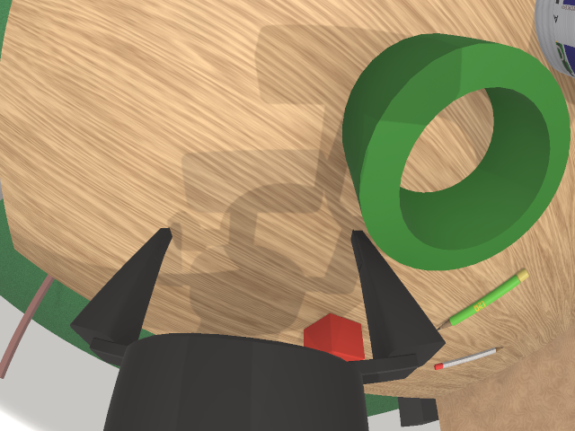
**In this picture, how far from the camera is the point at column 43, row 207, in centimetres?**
17.0 centimetres

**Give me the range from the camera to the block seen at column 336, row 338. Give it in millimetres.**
212 millimetres

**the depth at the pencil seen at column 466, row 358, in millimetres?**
324 millimetres

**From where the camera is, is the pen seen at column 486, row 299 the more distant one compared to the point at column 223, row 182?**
yep

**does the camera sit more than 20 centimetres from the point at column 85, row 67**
nope

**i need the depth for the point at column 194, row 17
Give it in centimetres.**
9.3 centimetres

